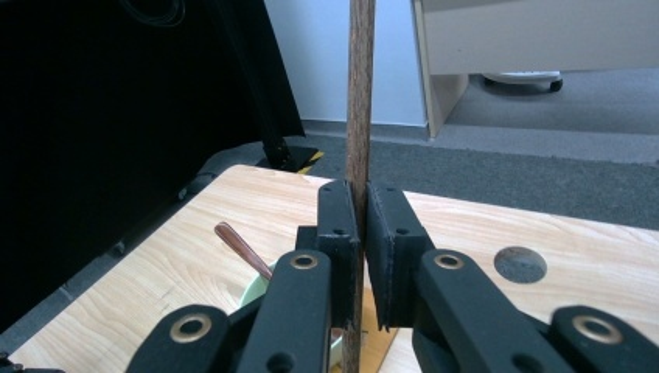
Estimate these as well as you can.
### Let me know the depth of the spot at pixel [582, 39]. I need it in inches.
The camera is 43.2 in from the spot at pixel [582, 39].

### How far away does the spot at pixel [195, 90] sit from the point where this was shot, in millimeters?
About 1581 mm.

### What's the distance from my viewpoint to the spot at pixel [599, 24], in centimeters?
The spot at pixel [599, 24] sits about 105.0 cm away.

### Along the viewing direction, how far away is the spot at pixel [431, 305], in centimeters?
Maybe 6.5 cm.

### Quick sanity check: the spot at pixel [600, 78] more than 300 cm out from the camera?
no

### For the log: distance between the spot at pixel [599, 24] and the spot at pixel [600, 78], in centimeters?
76.1 cm

